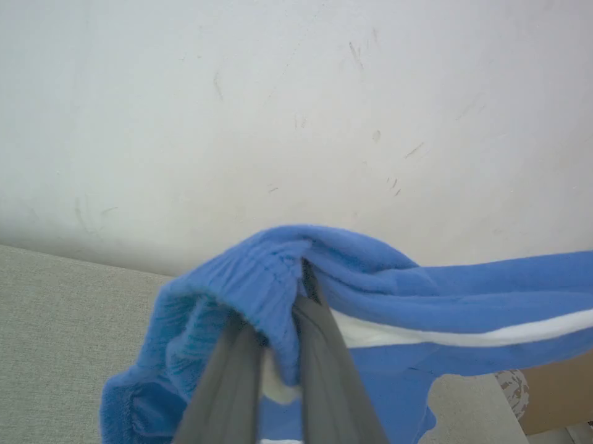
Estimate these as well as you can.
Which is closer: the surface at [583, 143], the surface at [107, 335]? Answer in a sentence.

The surface at [107, 335] is in front.

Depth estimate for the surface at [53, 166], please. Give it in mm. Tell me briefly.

Estimated at 373 mm.

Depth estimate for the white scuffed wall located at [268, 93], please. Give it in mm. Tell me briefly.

Depth: 327 mm.

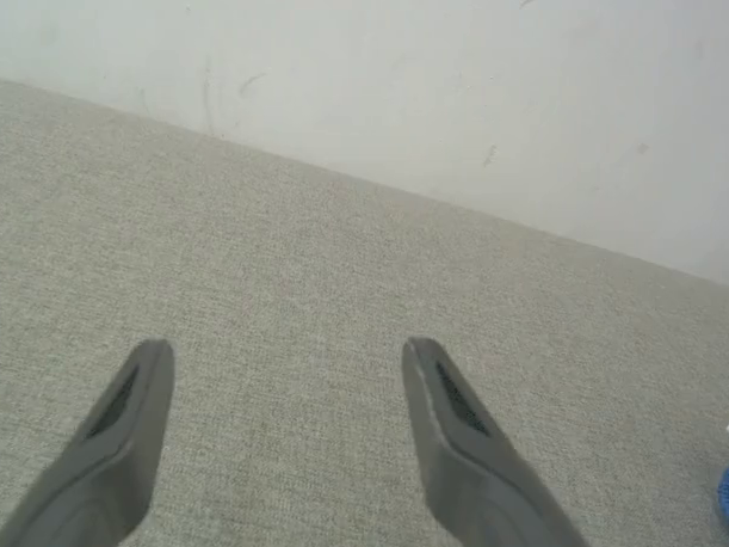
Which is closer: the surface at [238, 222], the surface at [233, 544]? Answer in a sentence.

The surface at [233, 544] is in front.

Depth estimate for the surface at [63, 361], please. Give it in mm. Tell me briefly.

Estimated at 197 mm.

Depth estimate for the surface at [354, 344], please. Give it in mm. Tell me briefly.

Depth: 249 mm.

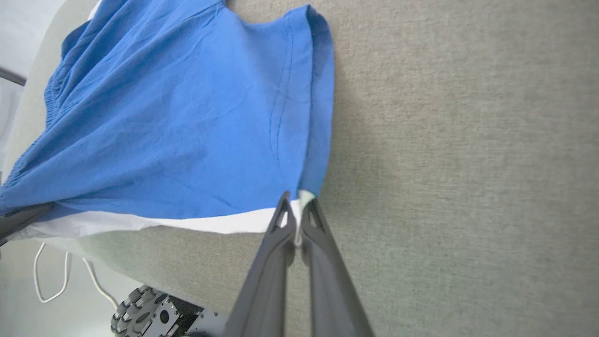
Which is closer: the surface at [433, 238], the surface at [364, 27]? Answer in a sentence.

The surface at [433, 238] is in front.

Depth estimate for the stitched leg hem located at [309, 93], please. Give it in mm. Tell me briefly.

Estimated at 146 mm.

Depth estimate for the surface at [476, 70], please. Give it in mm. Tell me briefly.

Depth: 129 mm.

